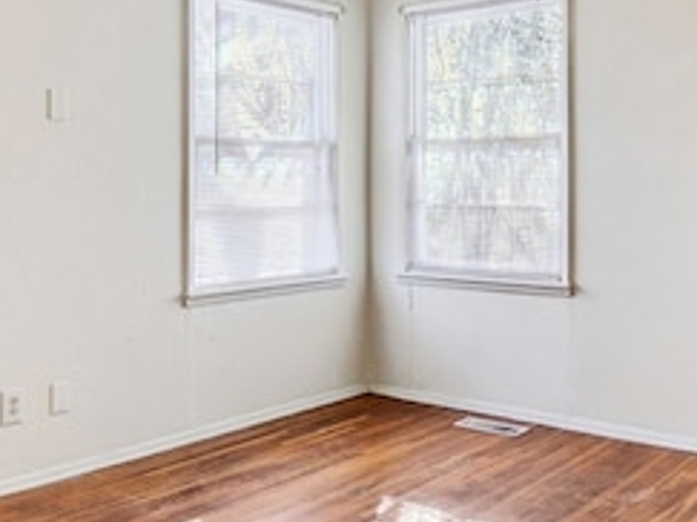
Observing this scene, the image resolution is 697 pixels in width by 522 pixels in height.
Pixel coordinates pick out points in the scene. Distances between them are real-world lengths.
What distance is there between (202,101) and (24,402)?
1548 millimetres

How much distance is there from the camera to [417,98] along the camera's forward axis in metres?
4.81

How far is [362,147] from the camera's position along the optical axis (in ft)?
16.5

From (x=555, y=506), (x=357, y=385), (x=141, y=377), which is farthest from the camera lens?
(x=357, y=385)

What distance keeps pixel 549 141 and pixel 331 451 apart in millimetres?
1834

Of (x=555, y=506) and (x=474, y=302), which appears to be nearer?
(x=555, y=506)

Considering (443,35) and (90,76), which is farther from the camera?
(443,35)

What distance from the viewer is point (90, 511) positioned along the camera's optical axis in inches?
133

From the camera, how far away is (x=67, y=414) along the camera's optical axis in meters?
3.78

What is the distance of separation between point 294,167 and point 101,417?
1.59m

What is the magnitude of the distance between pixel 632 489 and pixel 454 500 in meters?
0.71

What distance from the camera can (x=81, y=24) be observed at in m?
3.68

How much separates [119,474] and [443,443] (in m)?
1.44

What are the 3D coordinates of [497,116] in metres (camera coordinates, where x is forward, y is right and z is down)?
(4.51, 0.80, -0.77)

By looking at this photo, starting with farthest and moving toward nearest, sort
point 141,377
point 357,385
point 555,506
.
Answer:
point 357,385 > point 141,377 > point 555,506

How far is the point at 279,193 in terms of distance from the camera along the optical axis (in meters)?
4.62

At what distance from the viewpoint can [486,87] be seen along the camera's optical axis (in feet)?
14.9

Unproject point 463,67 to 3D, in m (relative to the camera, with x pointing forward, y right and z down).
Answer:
(4.63, 0.63, -1.06)

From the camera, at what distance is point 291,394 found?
4.73m

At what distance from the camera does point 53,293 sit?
3681 millimetres

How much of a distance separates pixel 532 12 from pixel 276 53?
4.43ft

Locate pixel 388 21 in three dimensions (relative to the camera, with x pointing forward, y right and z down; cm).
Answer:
(491, 24, -139)

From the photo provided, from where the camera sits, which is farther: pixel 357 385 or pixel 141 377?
pixel 357 385
